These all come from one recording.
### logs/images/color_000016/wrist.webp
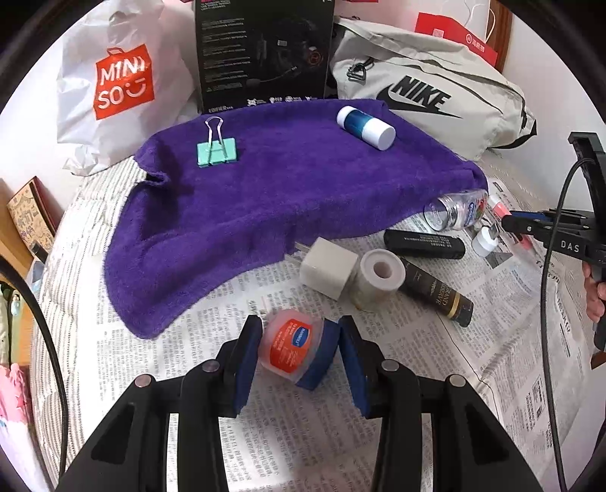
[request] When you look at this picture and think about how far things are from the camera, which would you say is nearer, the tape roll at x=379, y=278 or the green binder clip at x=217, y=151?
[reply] tape roll
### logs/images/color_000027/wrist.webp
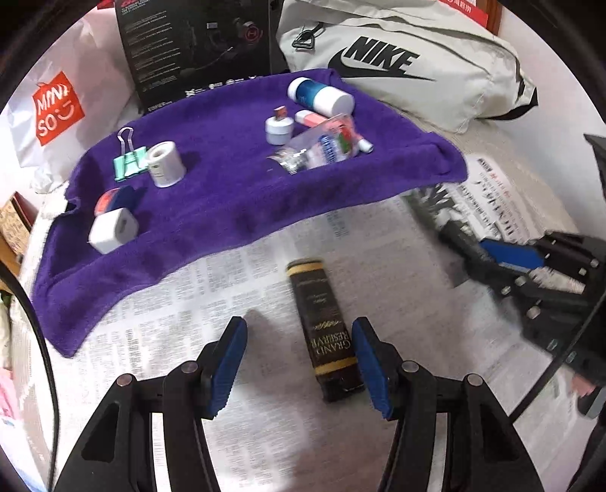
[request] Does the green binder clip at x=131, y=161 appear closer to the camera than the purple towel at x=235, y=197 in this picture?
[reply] Nope.
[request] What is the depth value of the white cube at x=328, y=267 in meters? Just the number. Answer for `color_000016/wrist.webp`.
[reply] 0.135
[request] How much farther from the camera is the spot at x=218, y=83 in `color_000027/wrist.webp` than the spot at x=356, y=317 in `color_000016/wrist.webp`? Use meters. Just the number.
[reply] 0.116
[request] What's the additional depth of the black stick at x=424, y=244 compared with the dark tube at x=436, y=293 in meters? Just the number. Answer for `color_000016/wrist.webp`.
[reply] 0.023
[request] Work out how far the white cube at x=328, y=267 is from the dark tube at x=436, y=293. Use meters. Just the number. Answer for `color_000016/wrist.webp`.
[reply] 0.082
